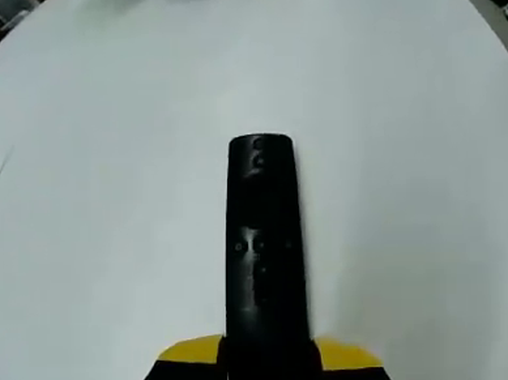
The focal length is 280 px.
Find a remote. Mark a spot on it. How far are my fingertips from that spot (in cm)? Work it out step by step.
Where the fingertips would meet: pixel (267, 307), depth ≈ 12.4 cm
Remote: pixel (263, 257), depth ≈ 12.8 cm
Ahead = object depth − fingertip depth = 12.8 − 12.4 = 0.4 cm
Right of the fingertips ≈ -0.2 cm
Down from the fingertips ≈ -2.4 cm
Distance = √(ahead² + right² + down²) = √(0.4² + (-0.2)² + (-2.4)²) = 2.4 cm
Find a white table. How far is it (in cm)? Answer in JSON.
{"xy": [102, 205], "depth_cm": 15.9}
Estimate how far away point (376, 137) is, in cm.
17.5
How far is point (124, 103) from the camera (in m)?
0.196
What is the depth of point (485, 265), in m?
0.136
